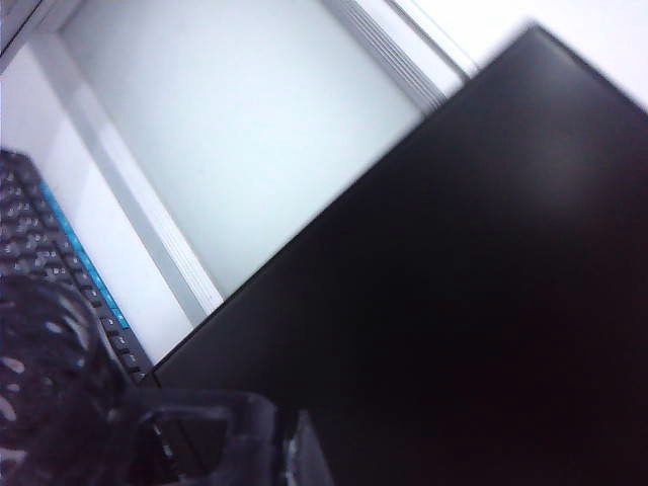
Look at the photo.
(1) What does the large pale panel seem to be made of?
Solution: It looks like frosted glass or a similar translucent material.
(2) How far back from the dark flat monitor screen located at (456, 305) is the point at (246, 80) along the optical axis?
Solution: 19.1 centimetres.
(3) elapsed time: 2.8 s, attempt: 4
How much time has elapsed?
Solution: The elapsed time is 2.8 s.
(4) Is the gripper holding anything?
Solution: Nothing can be clearly seen in the gripper.
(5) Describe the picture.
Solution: A tilted view shows a large black flat panel like a screen, a black keyboard with a blue strip at the left, a pale framed panel behind them, and a dark, shiny gripper part at the lower left.
